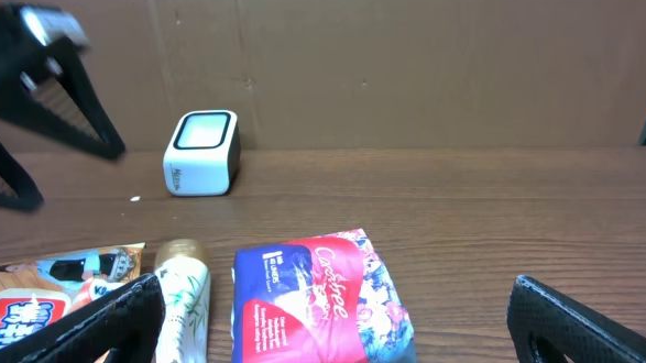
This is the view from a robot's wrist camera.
To set a block down between the package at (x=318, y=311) and the white tube in the image, which side of the white tube should it go on, right or left?
Right

To get the white tube sliding away from the package, which side of it do I hit, left or right, camera view?
Right

